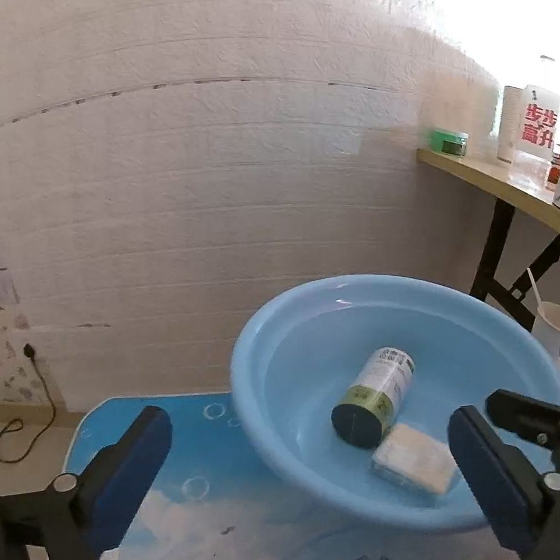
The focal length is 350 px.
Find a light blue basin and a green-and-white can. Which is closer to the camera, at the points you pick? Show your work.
Light blue basin: pixel (302, 349), depth ≈ 29.8 cm
Green-and-white can: pixel (367, 409), depth ≈ 25.2 cm
Depths: 25.2 < 29.8
Answer: green-and-white can
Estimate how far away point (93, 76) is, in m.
0.396
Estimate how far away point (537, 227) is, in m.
0.567
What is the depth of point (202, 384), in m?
0.818
